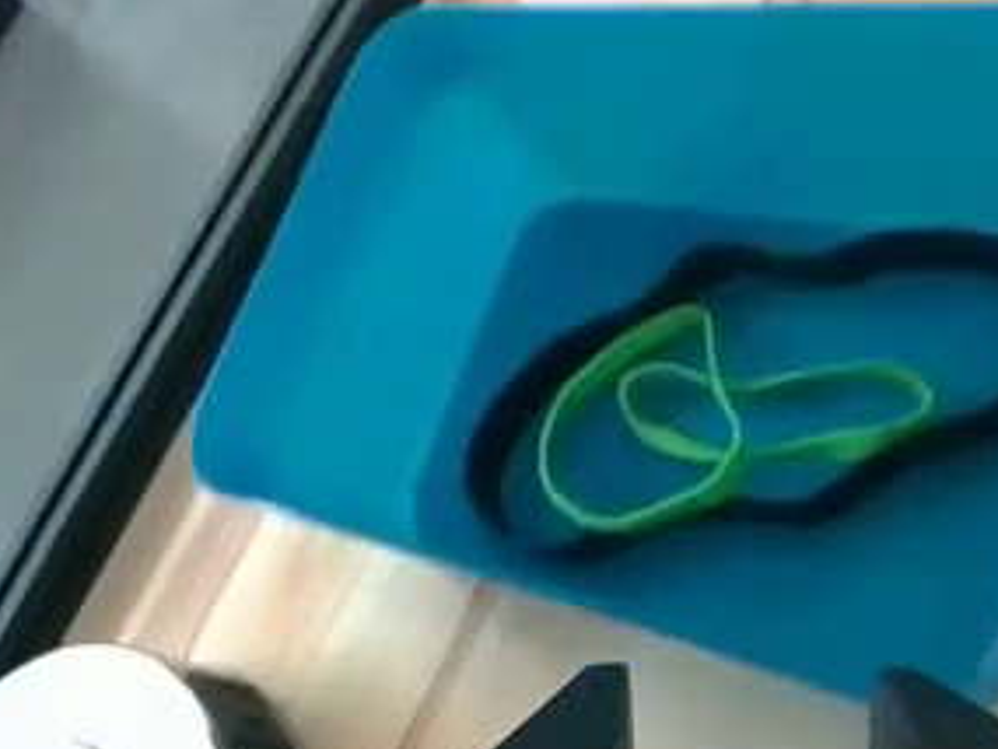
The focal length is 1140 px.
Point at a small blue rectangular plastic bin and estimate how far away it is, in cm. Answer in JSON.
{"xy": [558, 141], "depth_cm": 29.5}
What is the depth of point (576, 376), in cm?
28.2
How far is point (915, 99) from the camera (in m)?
0.227
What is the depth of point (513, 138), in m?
0.299
